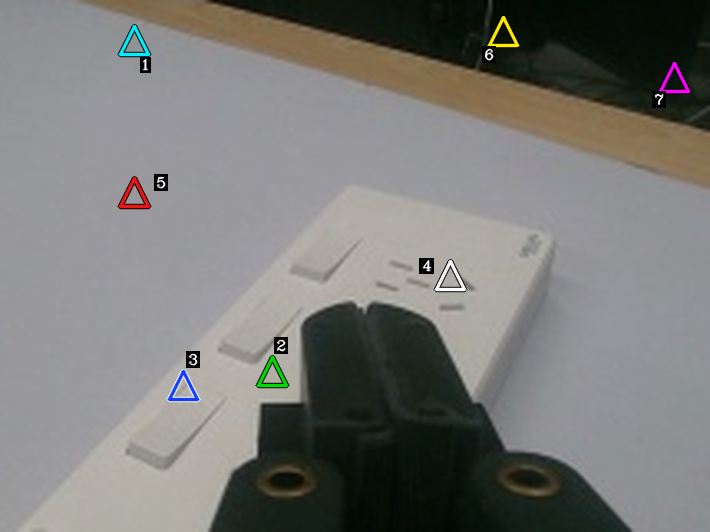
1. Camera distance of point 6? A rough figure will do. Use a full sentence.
From where the picture was taken, point 6 is about 2.18 meters away.
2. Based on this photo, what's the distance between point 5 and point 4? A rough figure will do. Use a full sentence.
The estimated distance from point 4 to point 5 is 0.17 meters.
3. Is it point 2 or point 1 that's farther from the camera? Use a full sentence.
As for point 2 and point 1, the farther away is point 1.
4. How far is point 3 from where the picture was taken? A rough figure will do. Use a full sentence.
The distance between the camera and point 3 comes out to 0.21 meters.
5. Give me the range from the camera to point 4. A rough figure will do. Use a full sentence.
Point 4 appears at a camera distance of 0.25 meters.
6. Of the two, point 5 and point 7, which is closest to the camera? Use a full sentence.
Out of point 5 and point 7, closest to the camera is point 5.
